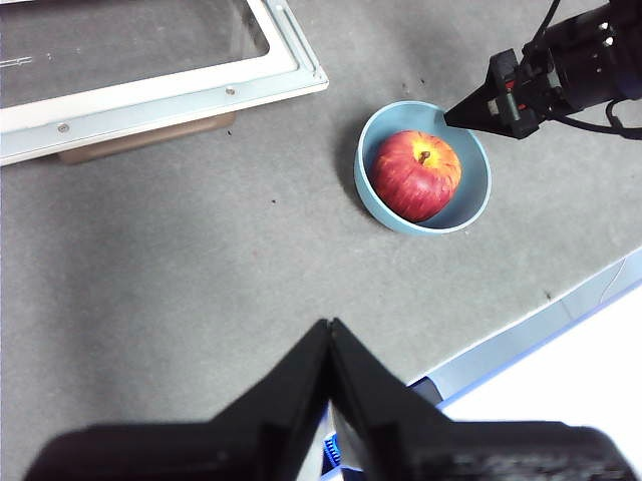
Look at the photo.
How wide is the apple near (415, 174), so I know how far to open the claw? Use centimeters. 7.0 cm
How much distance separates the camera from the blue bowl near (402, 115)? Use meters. 0.403 m
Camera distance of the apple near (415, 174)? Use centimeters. 36.5 cm
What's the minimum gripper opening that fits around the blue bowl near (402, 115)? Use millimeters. 119 mm
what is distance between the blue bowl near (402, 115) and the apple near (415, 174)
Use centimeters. 6.9 cm
